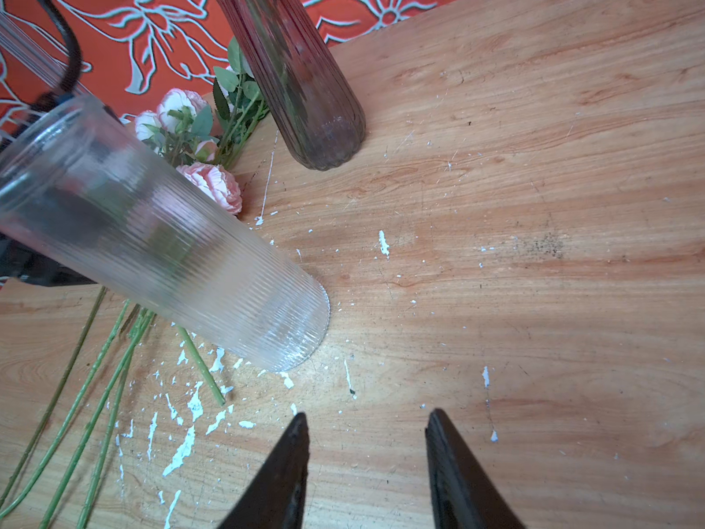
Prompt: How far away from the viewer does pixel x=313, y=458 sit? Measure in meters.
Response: 0.224 m

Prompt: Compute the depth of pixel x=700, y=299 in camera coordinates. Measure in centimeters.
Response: 17.2 cm

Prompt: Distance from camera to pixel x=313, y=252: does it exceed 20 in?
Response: no

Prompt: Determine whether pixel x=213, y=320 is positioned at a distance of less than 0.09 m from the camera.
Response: no

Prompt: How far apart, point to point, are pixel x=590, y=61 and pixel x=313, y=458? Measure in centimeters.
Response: 43.7 cm

